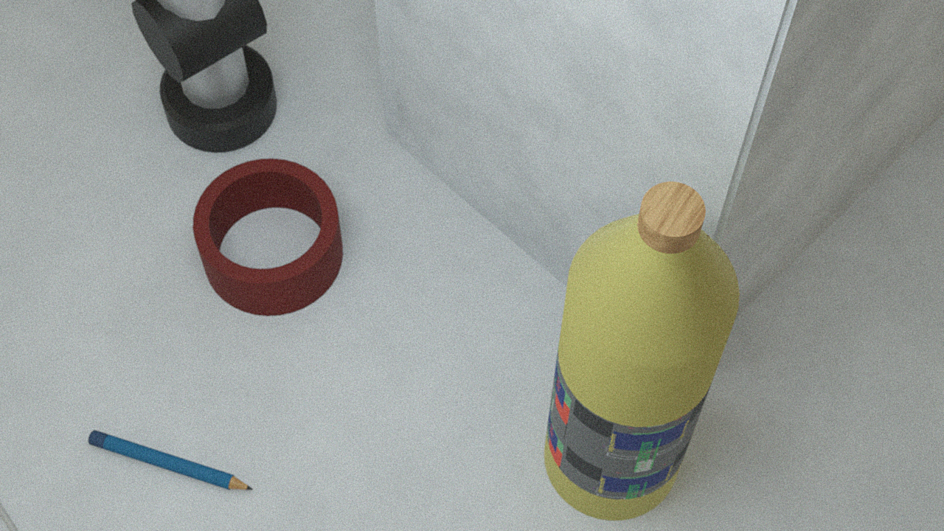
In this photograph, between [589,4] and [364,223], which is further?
[364,223]

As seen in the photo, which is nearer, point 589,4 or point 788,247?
point 589,4

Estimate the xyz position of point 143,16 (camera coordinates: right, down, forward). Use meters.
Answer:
(-0.218, -0.165, 0.957)

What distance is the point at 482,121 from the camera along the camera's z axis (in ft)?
3.043

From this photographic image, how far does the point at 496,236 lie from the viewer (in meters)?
1.020

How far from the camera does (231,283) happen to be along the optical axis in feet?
3.136

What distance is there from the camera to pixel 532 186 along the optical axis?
936 mm

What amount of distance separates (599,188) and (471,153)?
13.3 cm

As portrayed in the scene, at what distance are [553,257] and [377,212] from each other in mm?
135

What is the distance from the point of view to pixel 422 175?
1.044 m

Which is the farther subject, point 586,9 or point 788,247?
point 788,247

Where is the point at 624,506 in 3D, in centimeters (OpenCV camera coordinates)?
(9.5, 14.9, 89.6)

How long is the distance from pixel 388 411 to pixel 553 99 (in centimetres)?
24.8

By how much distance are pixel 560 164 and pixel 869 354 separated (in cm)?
26.4

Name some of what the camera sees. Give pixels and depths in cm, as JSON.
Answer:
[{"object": "bottle", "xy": [637, 355], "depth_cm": 71.3}]

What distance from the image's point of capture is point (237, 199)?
1.004 metres

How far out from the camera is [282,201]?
1022 mm

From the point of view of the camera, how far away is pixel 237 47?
978 millimetres
